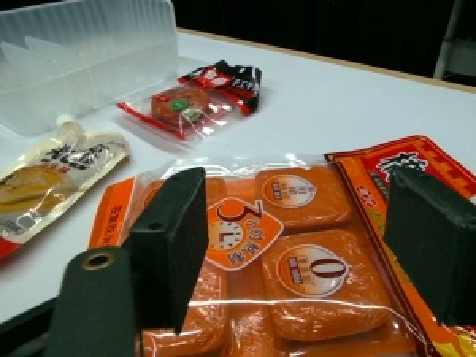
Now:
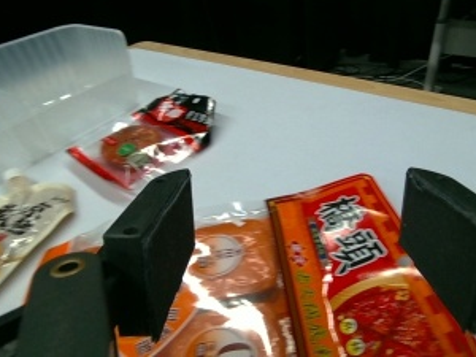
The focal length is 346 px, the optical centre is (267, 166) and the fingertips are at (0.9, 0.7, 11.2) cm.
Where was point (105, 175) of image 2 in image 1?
[160, 126]
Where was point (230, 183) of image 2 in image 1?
[286, 139]
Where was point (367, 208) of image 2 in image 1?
[428, 161]
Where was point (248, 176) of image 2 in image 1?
[302, 135]
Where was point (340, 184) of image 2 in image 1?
[397, 143]
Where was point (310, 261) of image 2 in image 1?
[378, 203]
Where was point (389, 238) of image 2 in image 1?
[457, 183]
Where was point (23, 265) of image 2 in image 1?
[87, 195]
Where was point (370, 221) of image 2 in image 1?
[434, 170]
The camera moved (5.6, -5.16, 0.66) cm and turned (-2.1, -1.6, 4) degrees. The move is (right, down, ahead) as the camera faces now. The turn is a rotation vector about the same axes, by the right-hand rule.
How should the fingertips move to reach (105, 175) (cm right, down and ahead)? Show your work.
In image 1: (160, 126)
Lens distortion: small
Without the rotation = (160, 126) rotated by (2.1, 1.6, -4) degrees = (167, 121)
Shift in x = 167 − 105 = 62 px
Pixels from centre = 167 − 267 = -100 px
Depth = (focal length × move right − pixels from centre × move ahead) / shift = (346 × 5.6 − (-100) × 0.66) / 62 = (1937.6 − (-66)) / 62 = 2003.6 / 62 = 32.3 cm
Right of the camera = (x − centre x) × depth / focal length = (105 − 267) × 32.3 / 346 = -15.1 cm
Down from the camera = (y − centre y) × depth / focal length = (175 − 166) × 32.3 / 346 = 0.8 cm
Offset = (right, down, depth) − fingertips = (-15.1, 0.8, 32.3) − (0.9, 0.7, 11.2) = (-16.0, 0.1, 21.1) cm
Between the fingers? no
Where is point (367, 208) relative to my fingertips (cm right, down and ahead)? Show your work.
In image 1: (428, 161)
Lens distortion: small
Without the rotation = (428, 161) rotated by (2.1, 1.6, -4) degrees = (439, 136)
Shift in x = 439 − 367 = 72 px
Pixels from centre = 439 − 267 = 172 px
Depth = (focal length × move right − pixels from centre × move ahead) / shift = (346 × 5.6 − 172 × 0.66) / 72 = (1937.6 − 113.52) / 72 = 1824.08 / 72 = 25.3 cm
Right of the camera = (x − centre x) × depth / focal length = (367 − 267) × 25.3 / 346 = 7.3 cm
Down from the camera = (y − centre y) × depth / focal length = (208 − 166) × 25.3 / 346 = 3.1 cm
Offset = (right, down, depth) − fingertips = (7.3, 3.1, 25.3) − (0.9, 0.7, 11.2) = (6.4, 2.4, 14.1) cm
Between the fingers? no
